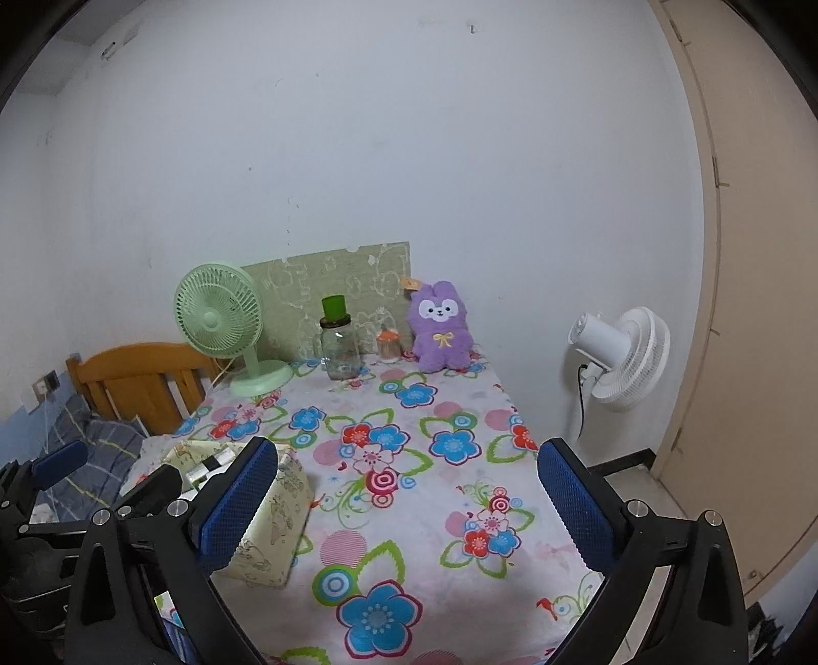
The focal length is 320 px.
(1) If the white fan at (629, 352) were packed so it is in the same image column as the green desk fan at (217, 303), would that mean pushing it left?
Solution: yes
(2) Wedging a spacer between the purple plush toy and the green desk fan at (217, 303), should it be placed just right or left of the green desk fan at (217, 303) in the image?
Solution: right
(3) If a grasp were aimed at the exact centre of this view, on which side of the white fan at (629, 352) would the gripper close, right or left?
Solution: left
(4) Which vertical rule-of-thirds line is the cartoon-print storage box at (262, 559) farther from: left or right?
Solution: right
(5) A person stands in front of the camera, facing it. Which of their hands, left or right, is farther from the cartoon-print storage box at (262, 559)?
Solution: left
